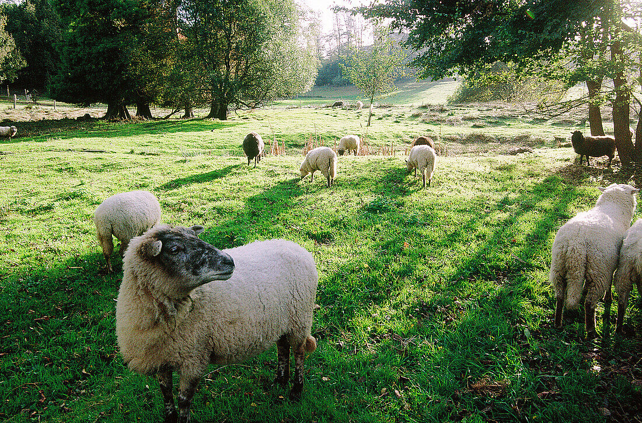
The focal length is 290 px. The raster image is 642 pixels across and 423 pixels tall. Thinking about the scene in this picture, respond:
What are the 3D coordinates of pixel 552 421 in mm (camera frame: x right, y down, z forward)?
(2453, 2224, 3113)

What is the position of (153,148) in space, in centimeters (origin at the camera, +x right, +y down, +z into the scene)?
(-1012, -380, 1778)

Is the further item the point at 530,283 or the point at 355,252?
the point at 355,252

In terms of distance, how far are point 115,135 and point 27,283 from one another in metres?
20.6

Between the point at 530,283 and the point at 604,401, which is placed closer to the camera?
the point at 604,401

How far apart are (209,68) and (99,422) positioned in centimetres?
3213

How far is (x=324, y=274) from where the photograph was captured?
5.79 meters

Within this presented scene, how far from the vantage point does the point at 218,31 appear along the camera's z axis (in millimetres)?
29359

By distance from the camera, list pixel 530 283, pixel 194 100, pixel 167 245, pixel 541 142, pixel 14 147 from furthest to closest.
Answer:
pixel 194 100 > pixel 541 142 > pixel 14 147 > pixel 530 283 > pixel 167 245

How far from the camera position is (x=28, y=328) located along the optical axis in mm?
4621

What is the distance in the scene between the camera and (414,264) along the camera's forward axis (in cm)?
608

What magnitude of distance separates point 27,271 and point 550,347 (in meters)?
9.22

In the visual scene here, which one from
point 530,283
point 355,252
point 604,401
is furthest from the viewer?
point 355,252

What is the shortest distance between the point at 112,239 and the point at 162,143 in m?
15.3

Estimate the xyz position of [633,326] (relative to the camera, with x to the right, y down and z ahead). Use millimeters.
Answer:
(4501, 1660, 4230)

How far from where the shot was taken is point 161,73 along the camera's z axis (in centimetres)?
2866

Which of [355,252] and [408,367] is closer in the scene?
[408,367]

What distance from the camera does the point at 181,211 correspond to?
9.00 metres

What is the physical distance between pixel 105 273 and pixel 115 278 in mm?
372

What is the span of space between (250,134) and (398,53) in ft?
87.6

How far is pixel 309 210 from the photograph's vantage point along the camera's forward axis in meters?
9.05

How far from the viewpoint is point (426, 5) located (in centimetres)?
1239

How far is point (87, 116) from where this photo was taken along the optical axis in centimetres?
2973
